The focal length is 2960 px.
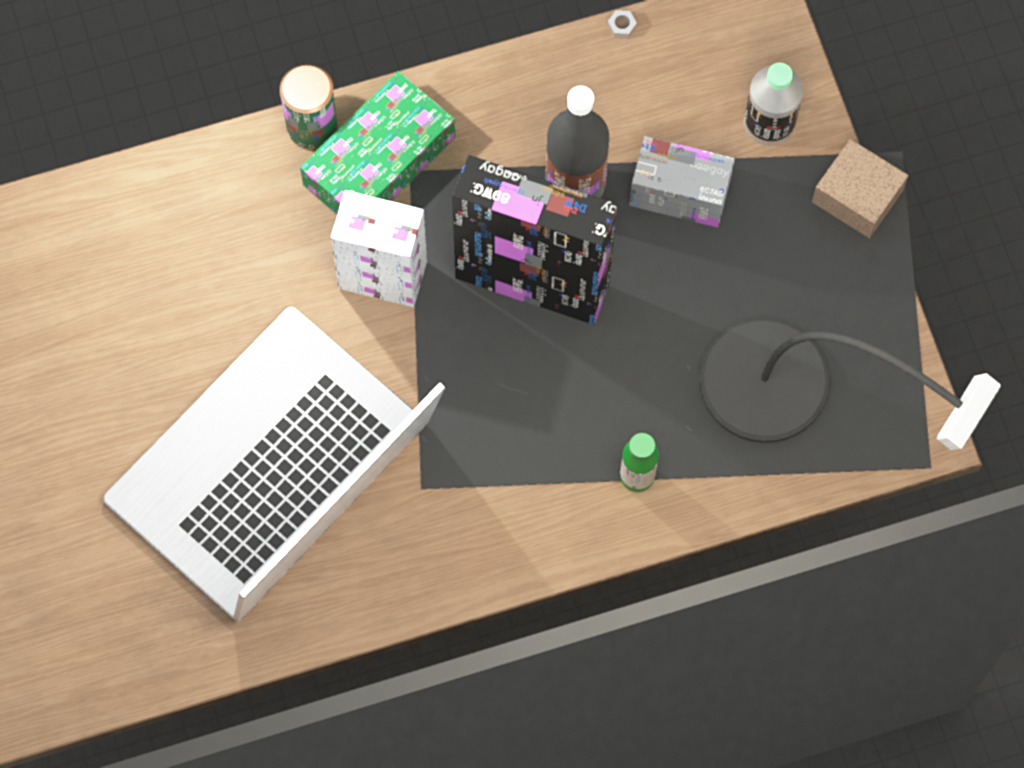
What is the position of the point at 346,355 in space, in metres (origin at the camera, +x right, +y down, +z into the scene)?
(-0.206, -0.036, 3.692)

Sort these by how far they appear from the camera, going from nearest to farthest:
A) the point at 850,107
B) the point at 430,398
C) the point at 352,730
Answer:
the point at 352,730
the point at 430,398
the point at 850,107

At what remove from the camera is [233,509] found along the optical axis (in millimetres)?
3629

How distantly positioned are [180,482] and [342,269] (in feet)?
1.080

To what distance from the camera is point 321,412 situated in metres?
3.668

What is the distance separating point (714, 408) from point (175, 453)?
0.668 meters

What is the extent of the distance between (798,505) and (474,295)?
485mm

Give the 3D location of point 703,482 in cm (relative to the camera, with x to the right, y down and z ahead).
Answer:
(23.6, 12.2, 365.6)

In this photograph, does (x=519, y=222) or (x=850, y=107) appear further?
(x=850, y=107)

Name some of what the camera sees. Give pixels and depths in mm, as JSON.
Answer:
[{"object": "nut", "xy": [622, 17], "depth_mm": 3844}, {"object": "box", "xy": [532, 239], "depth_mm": 3513}]

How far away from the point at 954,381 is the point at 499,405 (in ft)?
3.132

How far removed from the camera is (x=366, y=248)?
3566 millimetres

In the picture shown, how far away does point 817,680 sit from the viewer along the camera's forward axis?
3661 millimetres

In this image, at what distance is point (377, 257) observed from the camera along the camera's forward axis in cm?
358.6

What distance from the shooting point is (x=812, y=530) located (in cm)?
429.4

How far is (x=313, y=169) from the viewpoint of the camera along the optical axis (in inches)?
146.39

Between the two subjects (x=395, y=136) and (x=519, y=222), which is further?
(x=395, y=136)

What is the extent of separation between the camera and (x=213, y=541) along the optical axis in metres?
3.615
